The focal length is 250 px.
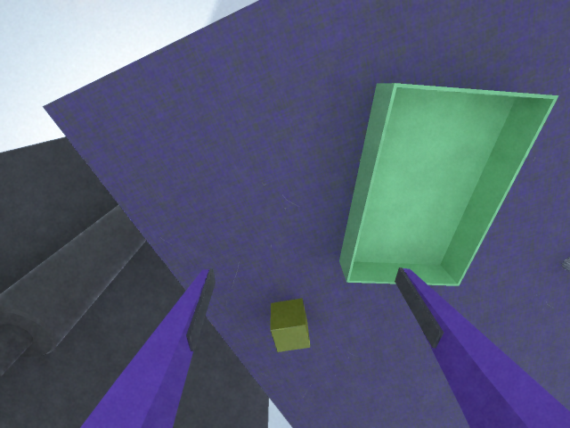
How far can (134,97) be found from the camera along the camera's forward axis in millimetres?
197

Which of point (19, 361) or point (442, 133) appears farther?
point (19, 361)

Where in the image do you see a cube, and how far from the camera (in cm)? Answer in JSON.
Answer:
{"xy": [289, 325], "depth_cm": 27.3}

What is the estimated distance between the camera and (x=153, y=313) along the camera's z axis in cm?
54.1

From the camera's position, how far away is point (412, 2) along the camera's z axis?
174mm

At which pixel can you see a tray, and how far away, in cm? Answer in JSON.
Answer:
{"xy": [435, 178], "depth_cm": 23.3}

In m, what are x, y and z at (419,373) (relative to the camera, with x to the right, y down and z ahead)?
(0.212, 0.251, 0.388)

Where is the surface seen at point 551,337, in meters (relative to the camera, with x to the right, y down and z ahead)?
(0.385, 0.178, 0.355)

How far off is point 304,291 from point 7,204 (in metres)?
0.44

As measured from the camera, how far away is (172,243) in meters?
0.26

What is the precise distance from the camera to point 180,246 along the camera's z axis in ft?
0.87

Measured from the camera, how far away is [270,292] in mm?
300

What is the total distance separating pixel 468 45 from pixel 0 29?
4.538 feet

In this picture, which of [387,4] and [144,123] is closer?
[387,4]

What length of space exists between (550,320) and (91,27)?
1.39 meters

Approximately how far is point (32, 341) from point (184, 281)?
206 mm

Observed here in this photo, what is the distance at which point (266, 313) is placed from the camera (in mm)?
317

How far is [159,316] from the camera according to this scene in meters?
0.56

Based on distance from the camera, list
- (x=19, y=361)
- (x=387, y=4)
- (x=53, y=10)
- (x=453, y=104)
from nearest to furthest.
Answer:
(x=387, y=4), (x=453, y=104), (x=19, y=361), (x=53, y=10)
